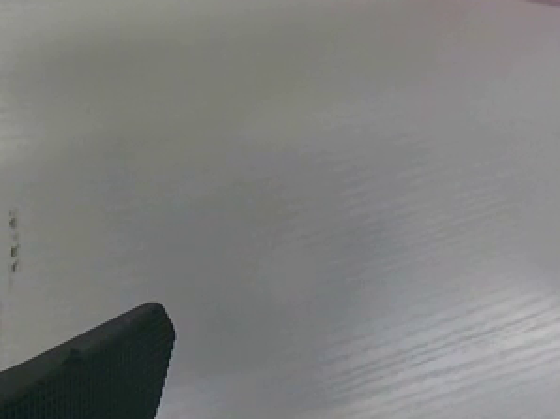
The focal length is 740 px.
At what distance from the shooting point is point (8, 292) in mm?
246

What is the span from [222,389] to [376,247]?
77mm

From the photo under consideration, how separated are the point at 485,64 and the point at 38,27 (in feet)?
0.523

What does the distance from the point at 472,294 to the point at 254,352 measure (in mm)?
92

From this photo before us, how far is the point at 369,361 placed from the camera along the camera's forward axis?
0.934 feet

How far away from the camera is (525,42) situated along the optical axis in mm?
289

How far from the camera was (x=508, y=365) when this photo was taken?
11.96 inches

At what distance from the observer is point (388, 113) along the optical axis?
0.276 metres

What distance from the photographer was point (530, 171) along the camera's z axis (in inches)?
11.68

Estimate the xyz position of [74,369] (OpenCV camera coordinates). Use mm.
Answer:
(-29, 23, 113)

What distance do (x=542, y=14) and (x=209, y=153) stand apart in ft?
0.480

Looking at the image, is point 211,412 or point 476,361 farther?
point 476,361

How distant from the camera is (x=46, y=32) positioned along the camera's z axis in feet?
0.791

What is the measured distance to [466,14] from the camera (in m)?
0.281

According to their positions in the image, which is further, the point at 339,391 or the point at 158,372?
the point at 339,391

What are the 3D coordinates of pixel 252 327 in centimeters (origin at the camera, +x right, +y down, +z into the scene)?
(-0.9, 4.3, 27.0)

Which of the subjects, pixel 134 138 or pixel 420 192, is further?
pixel 420 192

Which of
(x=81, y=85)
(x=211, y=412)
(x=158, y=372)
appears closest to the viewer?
(x=158, y=372)

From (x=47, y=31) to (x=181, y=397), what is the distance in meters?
0.128

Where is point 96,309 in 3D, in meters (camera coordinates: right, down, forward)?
(-0.059, 0.033, 0.254)

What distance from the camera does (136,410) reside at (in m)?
0.136

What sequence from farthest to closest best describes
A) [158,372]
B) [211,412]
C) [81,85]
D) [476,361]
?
[476,361] > [211,412] > [81,85] > [158,372]
